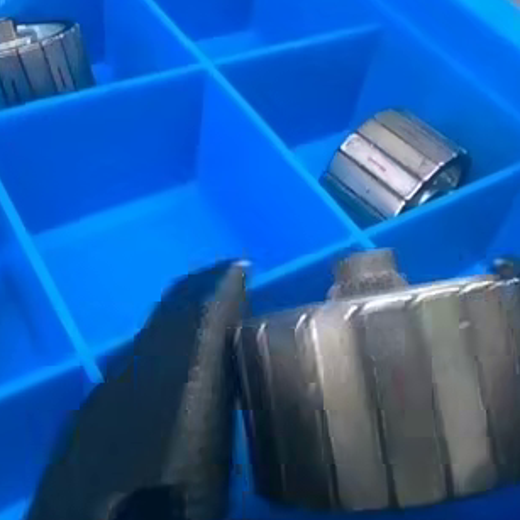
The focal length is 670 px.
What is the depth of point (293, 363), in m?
0.08
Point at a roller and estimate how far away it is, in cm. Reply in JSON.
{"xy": [387, 387], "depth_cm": 7.7}
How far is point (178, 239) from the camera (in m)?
0.16
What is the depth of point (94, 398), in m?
0.07
